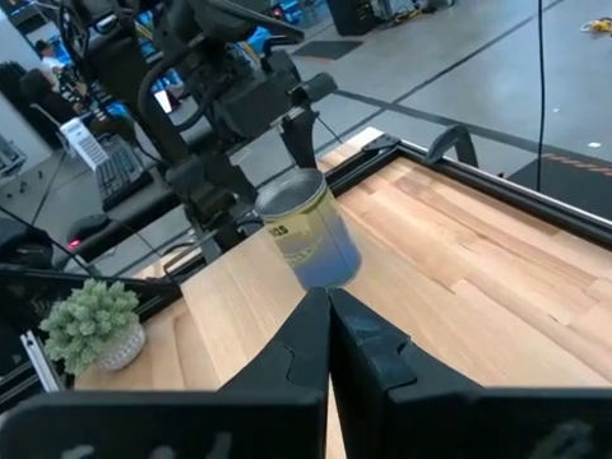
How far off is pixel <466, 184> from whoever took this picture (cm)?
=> 66.2 cm
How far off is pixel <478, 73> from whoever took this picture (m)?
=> 2.885 m
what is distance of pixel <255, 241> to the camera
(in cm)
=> 51.6 cm
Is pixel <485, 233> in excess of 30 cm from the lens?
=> yes
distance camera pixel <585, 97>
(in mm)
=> 2164 mm
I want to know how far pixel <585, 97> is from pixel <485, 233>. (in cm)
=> 210.6 cm
